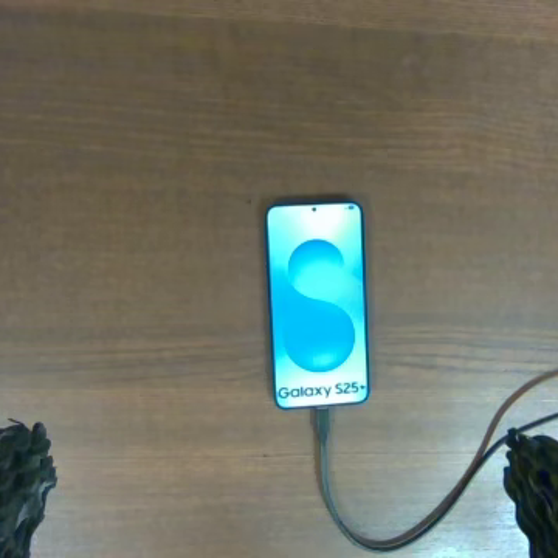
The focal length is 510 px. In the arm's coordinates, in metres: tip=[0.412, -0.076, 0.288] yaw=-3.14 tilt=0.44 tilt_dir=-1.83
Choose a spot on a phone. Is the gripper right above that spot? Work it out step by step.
Phone: at (316, 293)
Going straight down, the gripper lands at: (242, 310)
Gap right in the picture ≈ 0.057 m
Gap up in the picture ≈ 0.013 m
Picture right, in the arm's axes = (cos(yaw), sin(yaw)) = (cos(-3.14), sin(-3.14)) = (-1.000, -0.002)
Picture up, in the arm's axes = (-sin(yaw), cos(yaw)) = (0.002, -1.000)
Move = gap right · picture right + gap up · picture up = 0.057 · (-1.000, -0.002) + 0.013 · (0.002, -1.000) = (-0.057, -0.013) m
Goal = tip + move = (0.412, -0.076) + (-0.057, -0.013) = (0.355, -0.089) m
Length of the move = √((-0.057)² + (-0.013)²) = 0.058 m
Lined up (within 0.02 m)? 0.058 ≥ 0.02, so no
